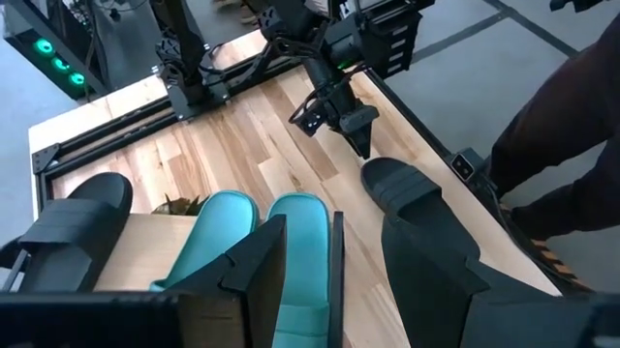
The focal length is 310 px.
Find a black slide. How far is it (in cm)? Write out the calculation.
Location: (70, 238)
Edge pixels: (38, 217), (110, 253)
Span in pixels = √((110 - 38)² + (253 - 217)²) = 80 px
Actual span ≈ 9.7 cm
Depth = focal length · actual span / span in pixels = 310 · 9.7 / 80 = 37.6 cm
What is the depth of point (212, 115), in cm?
71.3
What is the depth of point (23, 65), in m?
2.274
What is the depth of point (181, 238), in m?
0.415
